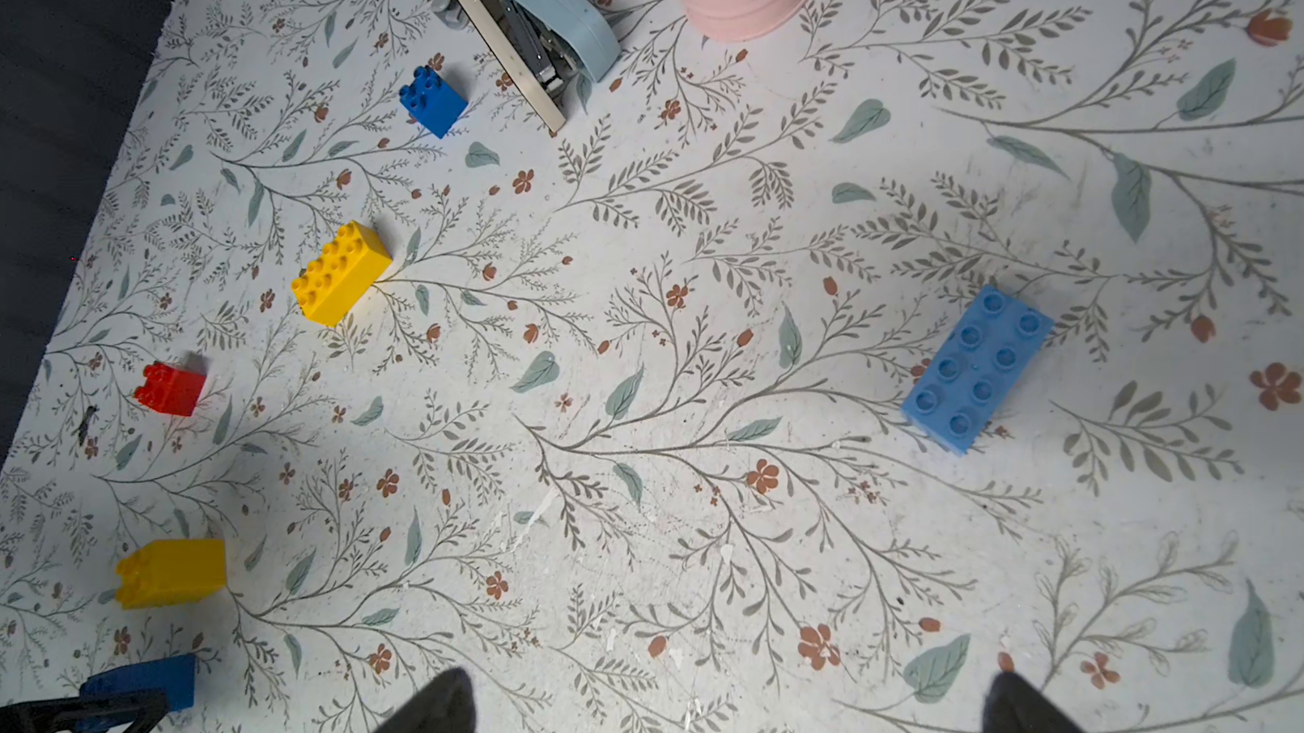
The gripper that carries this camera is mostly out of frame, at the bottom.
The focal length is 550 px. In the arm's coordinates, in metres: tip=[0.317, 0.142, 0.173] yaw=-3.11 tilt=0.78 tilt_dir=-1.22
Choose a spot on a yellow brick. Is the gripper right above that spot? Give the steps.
Yellow brick: at (338, 277)
Going straight down, the gripper lands at: (844, 609)
Error right in the picture ≈ -0.325 m
Error up in the picture ≈ 0.188 m
Picture right, in the arm's axes = (cos(yaw), sin(yaw)) = (cos(-3.11), sin(-3.11)) = (-1.000, -0.032)
Picture up, in the arm's axes = (-sin(yaw), cos(yaw)) = (0.032, -1.000)
Move = error right * picture right + error up * picture up = -0.325 * (-1.000, -0.032) + 0.188 * (0.032, -1.000) = (0.331, -0.178) m
Target = tip + move = (0.317, 0.142) + (0.331, -0.178) = (0.648, -0.036) m
Distance to move = sqrt(0.331^2 + (-0.178)^2) = 0.376 m
Lined up (within 0.02 m)? 0.376 >= 0.02, so no
